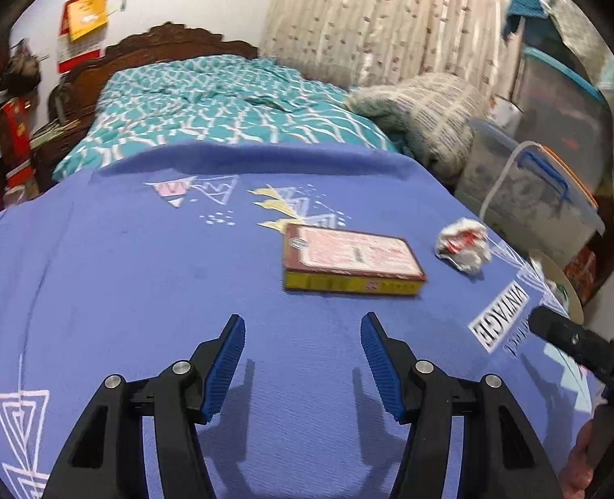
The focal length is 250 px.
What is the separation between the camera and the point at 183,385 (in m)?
0.06

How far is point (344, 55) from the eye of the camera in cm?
125.2

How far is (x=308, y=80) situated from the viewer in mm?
1567

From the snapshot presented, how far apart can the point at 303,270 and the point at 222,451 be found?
0.432 feet

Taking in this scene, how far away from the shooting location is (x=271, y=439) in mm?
105

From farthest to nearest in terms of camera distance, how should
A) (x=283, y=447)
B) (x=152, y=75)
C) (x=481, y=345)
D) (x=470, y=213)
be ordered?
(x=152, y=75) → (x=470, y=213) → (x=481, y=345) → (x=283, y=447)

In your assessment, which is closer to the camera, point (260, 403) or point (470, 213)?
point (260, 403)

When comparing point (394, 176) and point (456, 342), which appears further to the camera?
point (394, 176)

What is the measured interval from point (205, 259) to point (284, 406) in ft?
0.46

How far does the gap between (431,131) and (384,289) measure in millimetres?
566

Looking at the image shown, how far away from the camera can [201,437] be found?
0.10 meters

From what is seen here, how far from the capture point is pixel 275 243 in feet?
0.78

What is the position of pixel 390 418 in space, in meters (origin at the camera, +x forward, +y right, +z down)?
(0.122, 0.053, 0.104)

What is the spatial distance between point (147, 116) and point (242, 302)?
2.747ft

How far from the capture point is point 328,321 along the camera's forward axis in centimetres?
17.4

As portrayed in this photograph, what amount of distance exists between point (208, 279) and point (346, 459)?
0.535ft

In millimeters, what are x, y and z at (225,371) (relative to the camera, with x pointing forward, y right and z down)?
(80, -30, 45)

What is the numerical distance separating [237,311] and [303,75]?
198.2 centimetres

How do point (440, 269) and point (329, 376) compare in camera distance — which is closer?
point (329, 376)

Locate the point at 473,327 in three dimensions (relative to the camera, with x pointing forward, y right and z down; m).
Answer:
(0.190, 0.160, 0.072)

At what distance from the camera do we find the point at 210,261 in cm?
20.4

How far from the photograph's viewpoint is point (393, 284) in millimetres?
195

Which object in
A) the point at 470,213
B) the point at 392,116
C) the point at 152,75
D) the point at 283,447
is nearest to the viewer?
the point at 283,447
